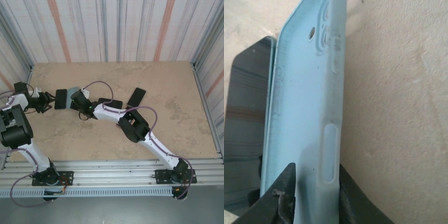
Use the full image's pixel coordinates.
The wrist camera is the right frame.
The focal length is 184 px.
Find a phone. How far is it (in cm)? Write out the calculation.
Position in the image: (245, 126)
Edges: (235, 215), (254, 43)
Apparent size = √((254 − 235)² + (215 − 43)²) = 173 px
True size ≈ 14.8 cm
Distance from the camera = focal length × true size / apparent size = 184 × 14.8 / 173 = 15.7 cm
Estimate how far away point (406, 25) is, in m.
0.093
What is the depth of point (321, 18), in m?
0.105
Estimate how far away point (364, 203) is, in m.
0.060
